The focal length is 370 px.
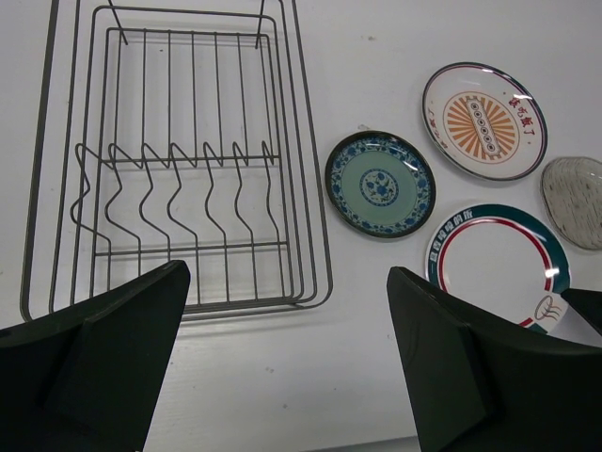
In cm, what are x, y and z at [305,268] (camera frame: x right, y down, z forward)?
(0.5, 4.7, 44.3)

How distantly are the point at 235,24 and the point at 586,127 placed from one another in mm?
576

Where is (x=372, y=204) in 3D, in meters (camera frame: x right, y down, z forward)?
(0.093, -0.032, 0.480)

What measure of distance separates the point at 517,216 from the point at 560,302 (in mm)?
125

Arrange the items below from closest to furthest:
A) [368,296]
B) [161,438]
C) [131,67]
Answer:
1. [161,438]
2. [368,296]
3. [131,67]

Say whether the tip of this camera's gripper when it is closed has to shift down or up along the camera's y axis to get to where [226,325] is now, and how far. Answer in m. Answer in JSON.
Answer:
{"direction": "down", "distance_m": 0.089}

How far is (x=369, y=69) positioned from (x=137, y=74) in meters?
0.327

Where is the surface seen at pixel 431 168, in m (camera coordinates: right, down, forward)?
(0.183, -0.086, 0.517)

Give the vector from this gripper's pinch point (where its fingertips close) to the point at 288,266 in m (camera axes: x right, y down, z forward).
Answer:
(-0.009, 0.027, 0.291)

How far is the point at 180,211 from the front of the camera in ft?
1.437

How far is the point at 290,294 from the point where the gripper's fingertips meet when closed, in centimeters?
28.8

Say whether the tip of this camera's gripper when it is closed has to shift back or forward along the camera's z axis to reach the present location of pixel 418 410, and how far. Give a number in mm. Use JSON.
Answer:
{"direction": "back", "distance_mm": 39}

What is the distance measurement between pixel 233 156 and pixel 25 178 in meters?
0.238

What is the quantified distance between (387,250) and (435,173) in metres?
0.138

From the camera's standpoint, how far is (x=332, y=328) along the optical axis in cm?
42.7

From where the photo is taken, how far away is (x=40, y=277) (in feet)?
1.280

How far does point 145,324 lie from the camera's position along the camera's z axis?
0.366ft

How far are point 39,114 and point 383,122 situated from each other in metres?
0.442

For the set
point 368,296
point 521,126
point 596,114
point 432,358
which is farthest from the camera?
point 596,114

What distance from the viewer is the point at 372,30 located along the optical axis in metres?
0.577

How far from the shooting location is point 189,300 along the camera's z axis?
40.9 cm

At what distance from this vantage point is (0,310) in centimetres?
37.5

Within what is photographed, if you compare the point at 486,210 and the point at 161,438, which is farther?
the point at 486,210

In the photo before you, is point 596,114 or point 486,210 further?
point 596,114

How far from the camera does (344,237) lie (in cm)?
46.4

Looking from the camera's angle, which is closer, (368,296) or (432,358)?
(432,358)

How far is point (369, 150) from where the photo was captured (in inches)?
19.73
